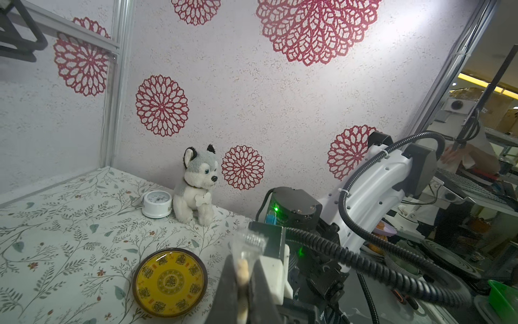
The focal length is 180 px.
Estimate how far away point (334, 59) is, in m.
0.59
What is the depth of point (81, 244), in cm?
41.1
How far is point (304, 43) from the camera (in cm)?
59.0
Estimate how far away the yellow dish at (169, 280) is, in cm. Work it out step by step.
Real size ≈ 15.1 cm
Edge pixels: (132, 282), (207, 282)
Size in pixels = 207 - 132 = 75 px
Distance = focal length × real size / size in pixels = 180 × 15.1 / 75 = 36.2 cm
